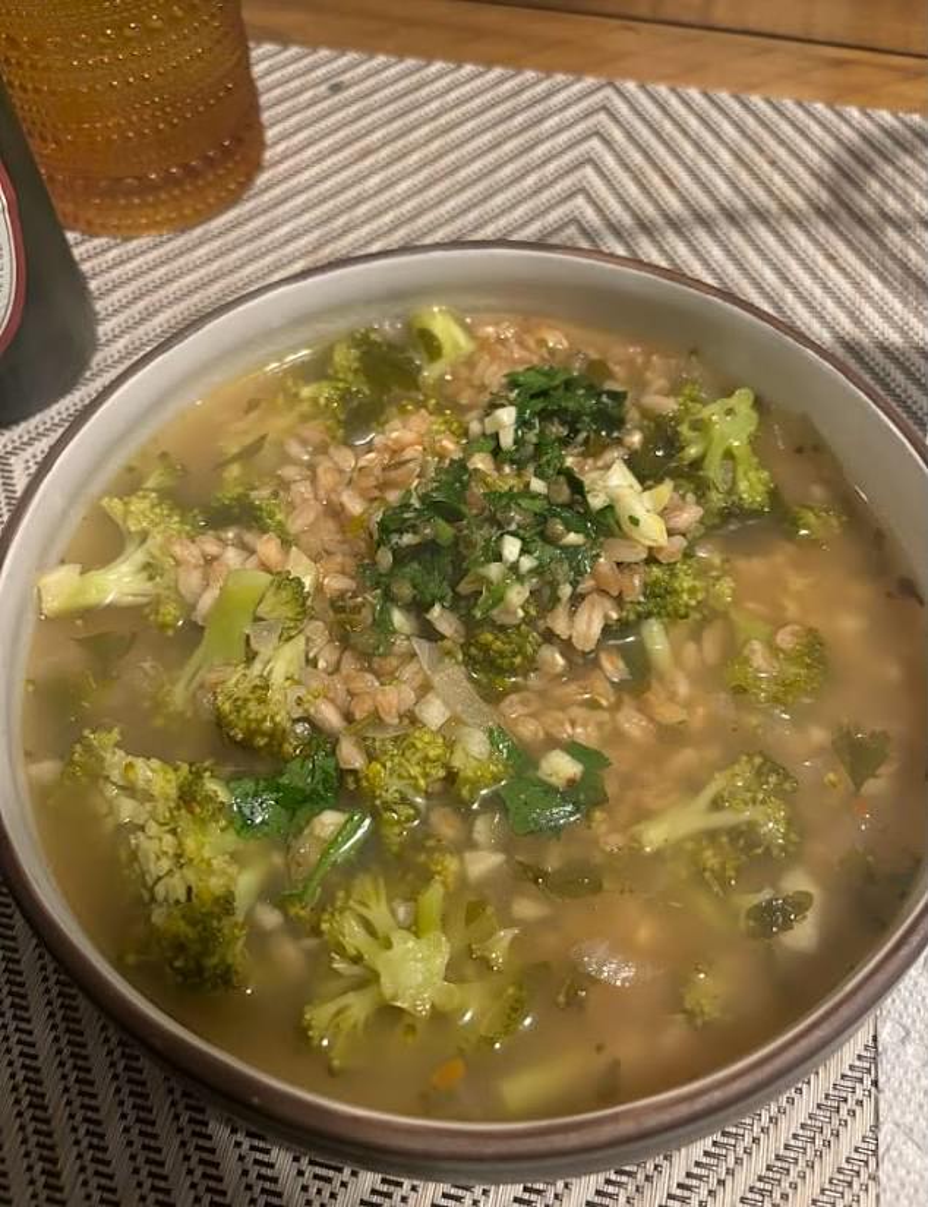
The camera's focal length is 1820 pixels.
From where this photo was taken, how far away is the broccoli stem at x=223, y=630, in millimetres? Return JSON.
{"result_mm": 326}
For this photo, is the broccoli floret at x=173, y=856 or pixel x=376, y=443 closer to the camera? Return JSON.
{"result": "broccoli floret at x=173, y=856"}
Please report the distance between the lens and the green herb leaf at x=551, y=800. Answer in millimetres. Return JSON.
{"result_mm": 313}
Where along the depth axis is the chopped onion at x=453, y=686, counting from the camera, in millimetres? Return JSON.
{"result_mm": 320}
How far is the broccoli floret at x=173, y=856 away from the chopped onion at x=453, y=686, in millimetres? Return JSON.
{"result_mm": 57}
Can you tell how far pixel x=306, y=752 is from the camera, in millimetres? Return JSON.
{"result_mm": 314}
